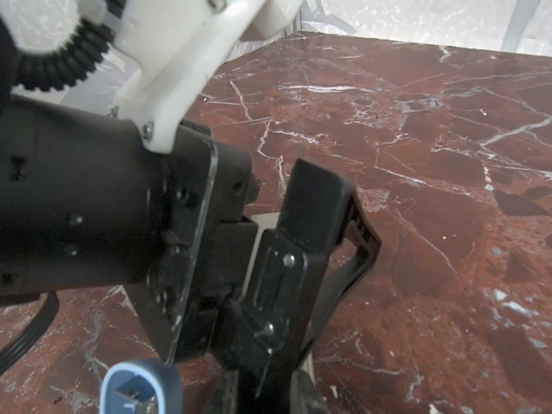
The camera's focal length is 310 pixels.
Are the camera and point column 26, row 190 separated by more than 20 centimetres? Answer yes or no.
no
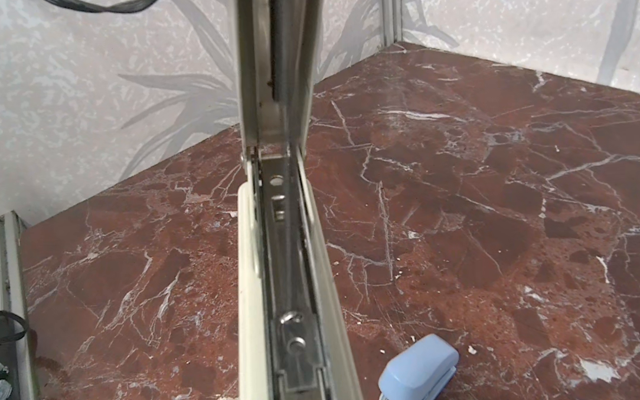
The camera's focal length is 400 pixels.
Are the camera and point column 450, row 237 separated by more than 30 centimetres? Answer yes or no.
yes
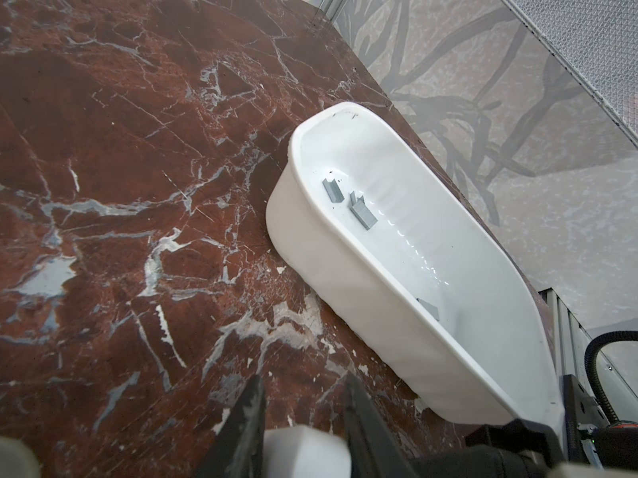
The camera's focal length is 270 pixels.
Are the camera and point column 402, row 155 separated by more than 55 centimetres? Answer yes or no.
no
